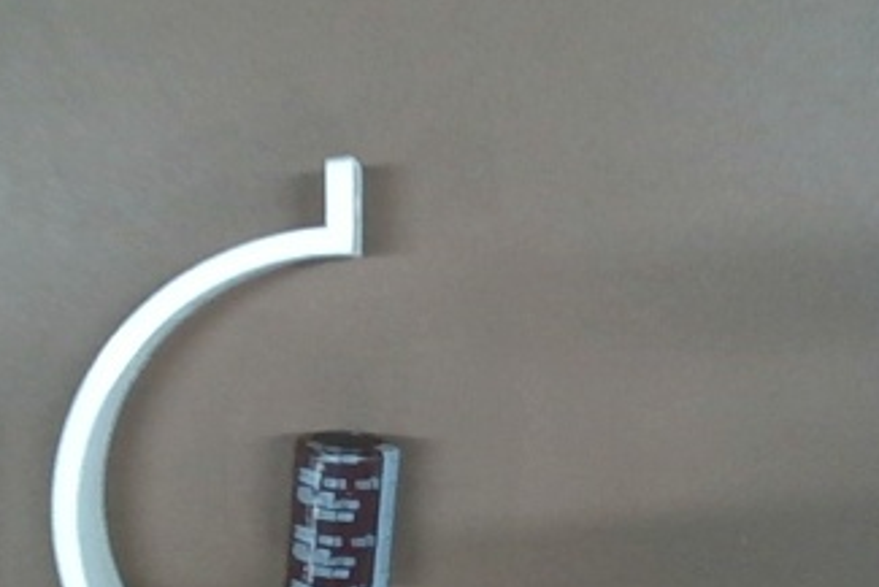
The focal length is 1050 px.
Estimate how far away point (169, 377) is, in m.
0.309
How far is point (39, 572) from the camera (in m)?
0.322
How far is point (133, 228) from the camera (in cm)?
30.1
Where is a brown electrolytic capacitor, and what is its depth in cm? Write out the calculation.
Position in the image: (347, 469)
Edge pixels: (289, 516), (389, 525)
Apparent span = sqrt((389 - 289)^2 + (525 - 516)^2) = 100 px
True span: about 2.8 cm
Distance = focal length * true span / apparent span = 1050 * 2.8 / 100 = 29.4 cm
